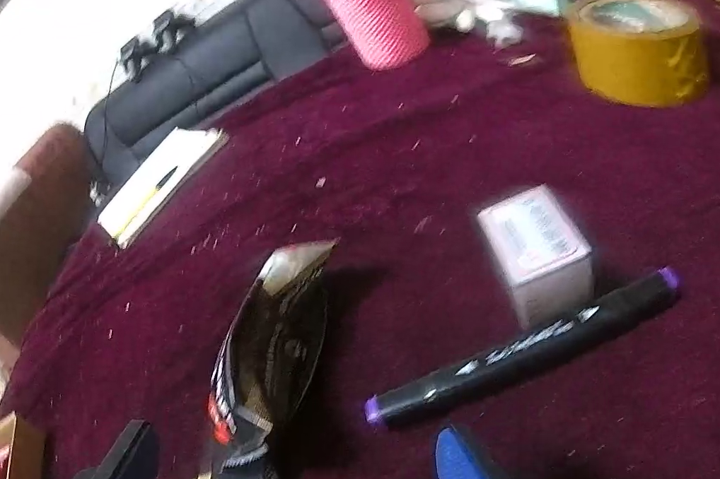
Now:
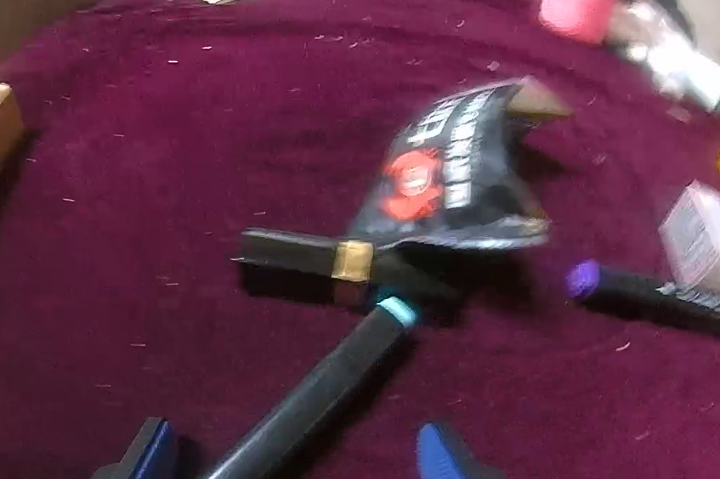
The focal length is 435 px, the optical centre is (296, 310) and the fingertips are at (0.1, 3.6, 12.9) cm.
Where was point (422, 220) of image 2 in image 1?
[226, 446]
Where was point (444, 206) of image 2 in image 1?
[231, 432]
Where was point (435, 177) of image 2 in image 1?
[219, 413]
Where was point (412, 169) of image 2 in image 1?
[213, 408]
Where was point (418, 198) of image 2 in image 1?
[221, 428]
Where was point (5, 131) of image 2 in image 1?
[31, 441]
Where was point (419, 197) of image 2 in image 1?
[221, 427]
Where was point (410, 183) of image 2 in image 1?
[215, 418]
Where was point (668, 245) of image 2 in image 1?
[498, 283]
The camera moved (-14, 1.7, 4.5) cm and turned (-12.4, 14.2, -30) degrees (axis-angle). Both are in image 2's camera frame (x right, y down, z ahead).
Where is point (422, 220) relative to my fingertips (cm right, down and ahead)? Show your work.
Same point in image 1: (226, 446)
Lens distortion: small
Corrected for the turn = (226, 446) rotated by (12.4, -14.2, 30) degrees = (78, 275)
Parallax in x = 78 - 422 = -344 px
Pixels from centre = 78 - 296 = -218 px
Depth = (focal length * move right - pixels from centre * move ahead) / parallax = (435 * (-14) - (-218) * 4.5) / (-344) = (-6090 - (-981)) / (-344) = -5109 / (-344) = 14.9 cm
Right of the camera ~ 4.5 cm
Down from the camera ~ -3.2 cm
Offset = (right, down, depth) - fingertips = (4.5, -3.2, 14.9) - (0.1, 3.6, 12.9) = (4.4, -6.8, 2.0) cm
Between the fingers? no
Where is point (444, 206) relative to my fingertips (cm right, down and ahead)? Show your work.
Same point in image 1: (231, 432)
Lens distortion: small
Corrected for the turn = (231, 432) rotated by (12.4, -14.2, 30) degrees = (90, 265)
Parallax in x = 90 - 444 = -354 px
Pixels from centre = 90 - 296 = -206 px
Depth = (focal length * move right - pixels from centre * move ahead) / parallax = (435 * (-14) - (-206) * 4.5) / (-354) = (-6090 - (-927)) / (-354) = -5163 / (-354) = 14.6 cm
Right of the camera ~ 5.3 cm
Down from the camera ~ -3.7 cm
Offset = (right, down, depth) - fingertips = (5.3, -3.7, 14.6) - (0.1, 3.6, 12.9) = (5.2, -7.3, 1.7) cm
Between the fingers? no
